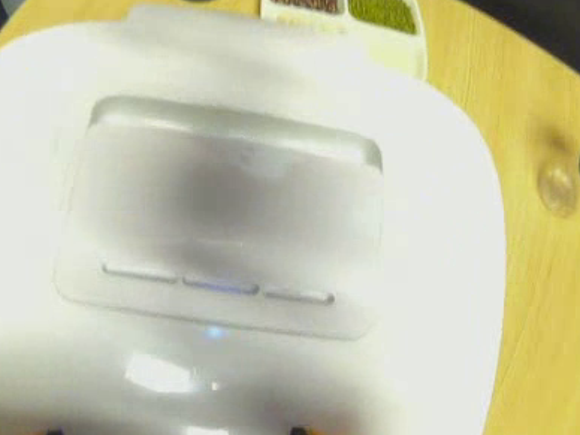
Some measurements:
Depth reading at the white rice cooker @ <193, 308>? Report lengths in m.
0.162 m
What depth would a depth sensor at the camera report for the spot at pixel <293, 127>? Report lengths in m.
0.195 m
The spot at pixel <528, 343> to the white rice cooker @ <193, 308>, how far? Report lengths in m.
0.373 m
